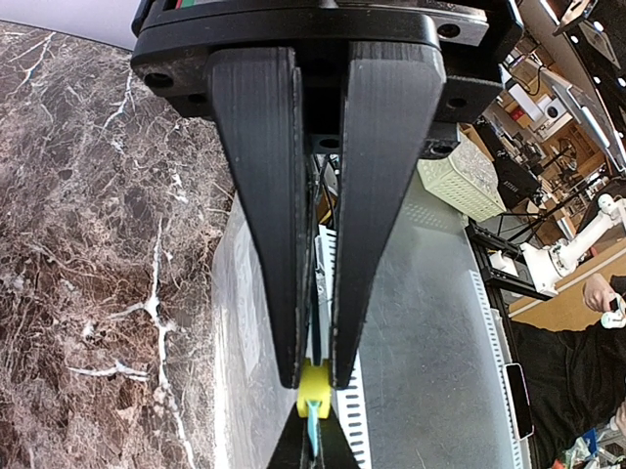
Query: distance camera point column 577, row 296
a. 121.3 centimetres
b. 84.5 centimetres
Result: a. 121.3 centimetres
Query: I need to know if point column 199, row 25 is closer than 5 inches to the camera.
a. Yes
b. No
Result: a. Yes
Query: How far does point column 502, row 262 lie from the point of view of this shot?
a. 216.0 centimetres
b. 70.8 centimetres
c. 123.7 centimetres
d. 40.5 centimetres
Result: b. 70.8 centimetres
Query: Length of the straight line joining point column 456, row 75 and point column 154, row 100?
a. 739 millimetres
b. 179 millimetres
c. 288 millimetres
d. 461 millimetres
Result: d. 461 millimetres
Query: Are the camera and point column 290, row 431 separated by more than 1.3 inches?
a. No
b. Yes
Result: b. Yes
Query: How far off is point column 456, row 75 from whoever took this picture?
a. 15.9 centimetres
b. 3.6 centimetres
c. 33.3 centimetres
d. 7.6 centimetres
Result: d. 7.6 centimetres
